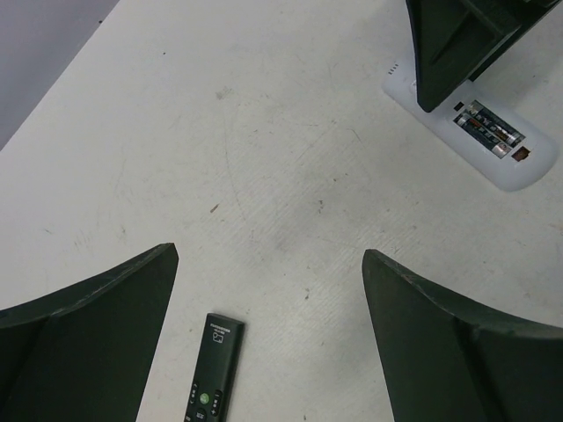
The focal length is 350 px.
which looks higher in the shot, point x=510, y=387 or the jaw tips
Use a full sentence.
The jaw tips are higher in the shot.
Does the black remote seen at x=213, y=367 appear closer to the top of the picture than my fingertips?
No.
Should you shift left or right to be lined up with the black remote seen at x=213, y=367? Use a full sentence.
The black remote seen at x=213, y=367 lies to the gripper's left.
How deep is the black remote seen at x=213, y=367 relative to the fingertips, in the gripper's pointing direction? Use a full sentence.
The forward offset of the black remote seen at x=213, y=367 from the gripper's fingertips along the gripper's axis is 0.7 cm.
